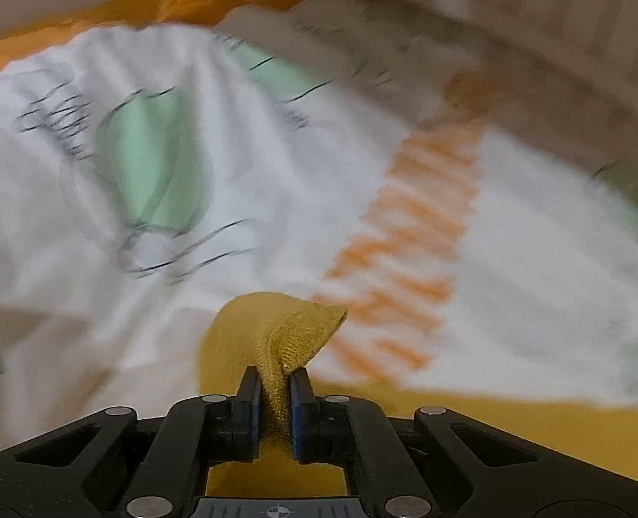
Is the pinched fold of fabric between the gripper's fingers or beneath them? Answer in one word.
Between
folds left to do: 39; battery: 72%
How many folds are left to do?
There are 39 folds left to do.
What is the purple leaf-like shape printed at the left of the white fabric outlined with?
It's green, with dark thin lines.
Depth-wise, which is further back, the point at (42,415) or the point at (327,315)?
point at (42,415)
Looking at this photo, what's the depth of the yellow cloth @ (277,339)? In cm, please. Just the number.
13.4
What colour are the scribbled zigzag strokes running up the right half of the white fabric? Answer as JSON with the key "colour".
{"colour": "orange"}
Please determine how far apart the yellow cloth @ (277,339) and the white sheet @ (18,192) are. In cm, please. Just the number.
18.1
